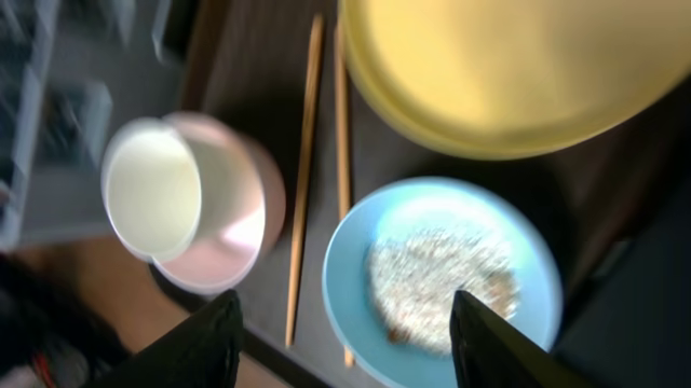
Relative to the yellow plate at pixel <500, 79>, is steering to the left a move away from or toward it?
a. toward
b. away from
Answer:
b
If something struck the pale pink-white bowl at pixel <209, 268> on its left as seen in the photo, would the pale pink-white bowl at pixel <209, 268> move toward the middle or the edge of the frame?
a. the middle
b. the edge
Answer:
a
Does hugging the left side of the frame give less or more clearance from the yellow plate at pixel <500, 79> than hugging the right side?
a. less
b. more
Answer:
b
